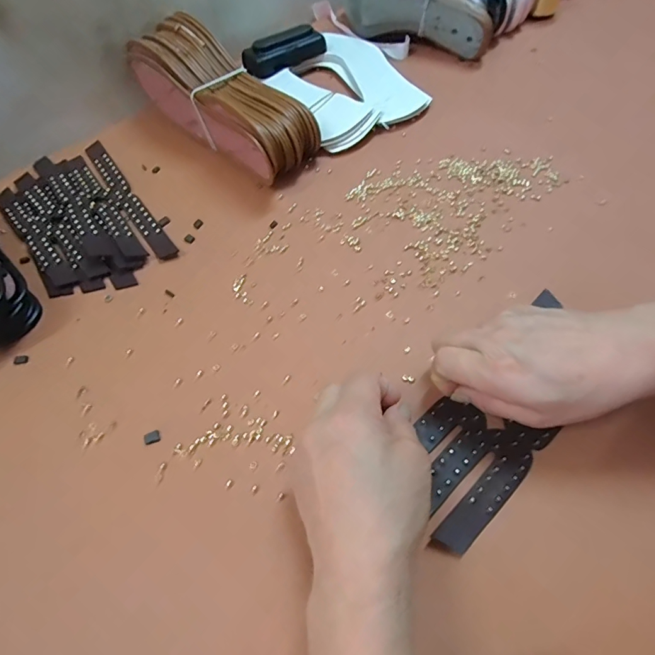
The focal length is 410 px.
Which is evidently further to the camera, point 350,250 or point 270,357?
point 350,250

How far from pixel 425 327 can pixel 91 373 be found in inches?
10.36

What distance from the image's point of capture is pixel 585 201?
39.4cm

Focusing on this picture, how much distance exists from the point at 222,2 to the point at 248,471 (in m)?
0.58

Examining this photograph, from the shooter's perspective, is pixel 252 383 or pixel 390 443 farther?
pixel 252 383

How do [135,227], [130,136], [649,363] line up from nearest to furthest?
[649,363] → [135,227] → [130,136]

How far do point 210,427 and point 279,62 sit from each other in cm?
46.1

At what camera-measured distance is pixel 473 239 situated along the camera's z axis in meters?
0.37

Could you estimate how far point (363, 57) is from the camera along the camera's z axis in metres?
0.53

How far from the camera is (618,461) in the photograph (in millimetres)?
268

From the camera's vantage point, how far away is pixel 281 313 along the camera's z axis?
34.0 centimetres

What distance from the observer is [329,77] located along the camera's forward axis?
0.53 metres

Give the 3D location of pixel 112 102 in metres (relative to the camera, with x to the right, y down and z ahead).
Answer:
(-0.255, -0.267, 0.488)

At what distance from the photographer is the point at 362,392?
229mm

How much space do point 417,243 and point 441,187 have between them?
0.259ft

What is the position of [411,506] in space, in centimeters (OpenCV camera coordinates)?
(4.0, 8.6, 19.8)

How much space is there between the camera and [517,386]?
9.18 inches

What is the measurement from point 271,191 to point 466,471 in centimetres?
31.7

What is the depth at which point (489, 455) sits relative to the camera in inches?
10.38

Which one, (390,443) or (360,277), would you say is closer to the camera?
(390,443)

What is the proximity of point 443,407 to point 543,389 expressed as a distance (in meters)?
0.07

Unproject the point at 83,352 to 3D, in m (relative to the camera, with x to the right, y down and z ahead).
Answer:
(-0.195, 0.020, 0.329)

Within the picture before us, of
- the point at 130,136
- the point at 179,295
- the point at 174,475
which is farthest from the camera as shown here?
the point at 130,136
